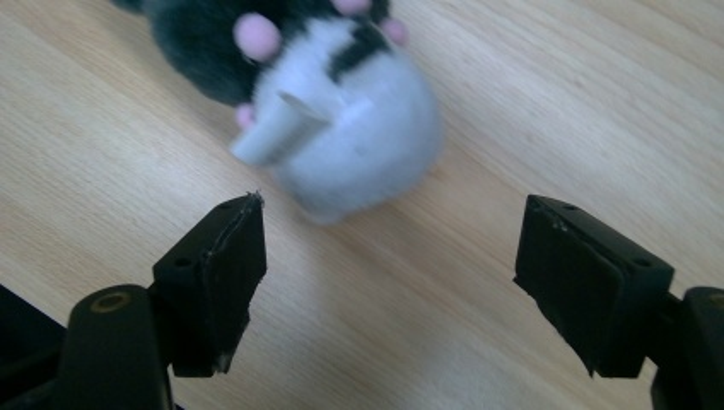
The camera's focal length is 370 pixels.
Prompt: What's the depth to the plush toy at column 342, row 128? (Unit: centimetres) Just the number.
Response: 8.8

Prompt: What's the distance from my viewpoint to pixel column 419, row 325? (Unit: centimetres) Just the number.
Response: 14.2

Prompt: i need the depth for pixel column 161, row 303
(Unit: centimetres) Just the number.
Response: 6.6

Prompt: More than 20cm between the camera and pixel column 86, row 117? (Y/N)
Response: N

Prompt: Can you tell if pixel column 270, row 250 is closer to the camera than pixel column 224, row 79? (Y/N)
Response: N

